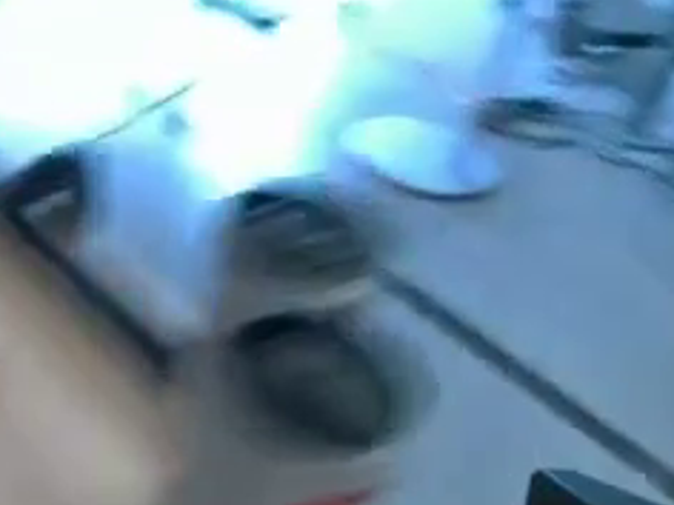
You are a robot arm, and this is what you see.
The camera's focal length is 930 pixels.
Q1. Determine whether point (424,218) or point (515,67) is closer to the camera. Reply in plain English.
A1. Pretty sure it's point (424,218).

Q2. Which has the larger distance to the camera, point (304,9) or point (549,363)? Reply in plain English.
A2. Point (304,9), by depth.

Q3. For this photo, is point (184,15) or point (78,209) closer to the camera? Reply in plain English.
A3. Point (78,209).

Q4. At what distance from the camera does point (458,286) appear? [metres] Reply in plain English.
A4. Around 2.18 meters.

